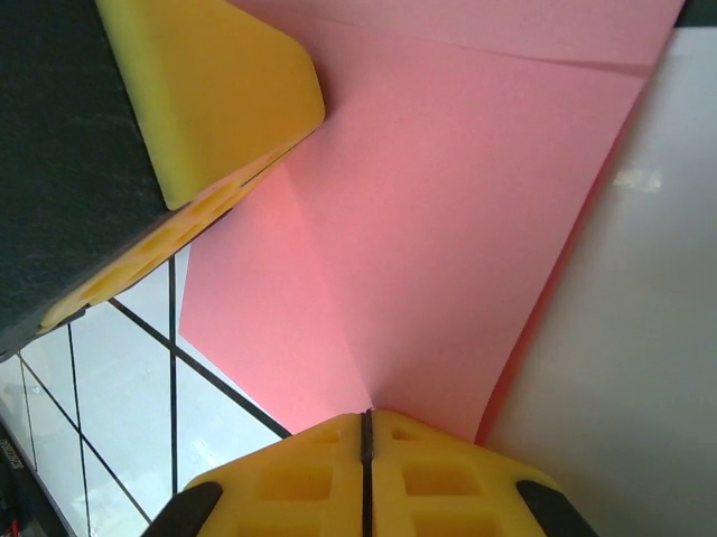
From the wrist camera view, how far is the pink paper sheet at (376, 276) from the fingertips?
34 millimeters.
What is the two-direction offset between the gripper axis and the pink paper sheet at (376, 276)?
Right: 2 millimeters; up: 32 millimeters.
